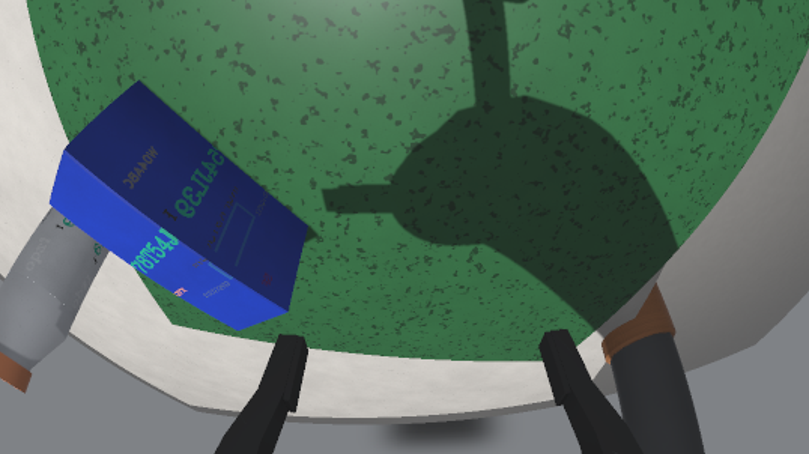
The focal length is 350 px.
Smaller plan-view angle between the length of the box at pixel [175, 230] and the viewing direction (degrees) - 34°
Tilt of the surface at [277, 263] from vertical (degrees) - 0°
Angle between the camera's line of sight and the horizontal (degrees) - 44°
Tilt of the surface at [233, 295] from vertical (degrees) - 90°
